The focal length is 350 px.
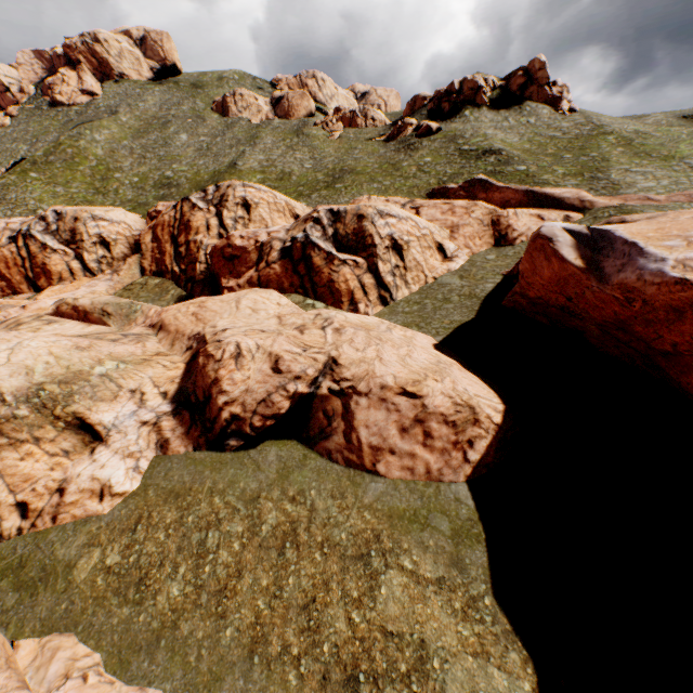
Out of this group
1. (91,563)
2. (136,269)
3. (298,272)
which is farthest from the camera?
(136,269)

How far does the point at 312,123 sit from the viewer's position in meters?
74.1

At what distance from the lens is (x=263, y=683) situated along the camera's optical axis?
30.6 ft

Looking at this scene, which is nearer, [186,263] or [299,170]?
[186,263]

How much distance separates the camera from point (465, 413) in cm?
1370

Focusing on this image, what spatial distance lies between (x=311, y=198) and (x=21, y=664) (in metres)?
46.6

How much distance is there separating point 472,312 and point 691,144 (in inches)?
1674

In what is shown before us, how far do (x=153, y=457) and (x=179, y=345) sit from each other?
6.97 metres

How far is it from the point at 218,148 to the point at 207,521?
73.7 meters

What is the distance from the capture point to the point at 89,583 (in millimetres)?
12000

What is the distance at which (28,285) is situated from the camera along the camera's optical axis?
112 ft

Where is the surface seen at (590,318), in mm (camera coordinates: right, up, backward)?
(11363, 1285, -16125)

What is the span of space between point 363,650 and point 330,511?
13.7 feet

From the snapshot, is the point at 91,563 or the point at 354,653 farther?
the point at 91,563

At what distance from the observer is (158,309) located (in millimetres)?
27219

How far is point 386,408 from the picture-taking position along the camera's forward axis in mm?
14492

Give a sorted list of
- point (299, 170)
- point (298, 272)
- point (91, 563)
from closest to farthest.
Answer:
point (91, 563) → point (298, 272) → point (299, 170)

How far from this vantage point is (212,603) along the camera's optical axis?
11000 millimetres

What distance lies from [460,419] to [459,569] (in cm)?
506

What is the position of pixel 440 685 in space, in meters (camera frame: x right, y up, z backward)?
(2.37, -8.59, -8.77)

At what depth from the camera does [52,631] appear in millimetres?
11023

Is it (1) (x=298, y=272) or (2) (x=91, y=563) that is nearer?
(2) (x=91, y=563)

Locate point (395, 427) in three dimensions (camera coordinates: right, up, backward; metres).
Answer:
(2.02, -3.30, -14.20)
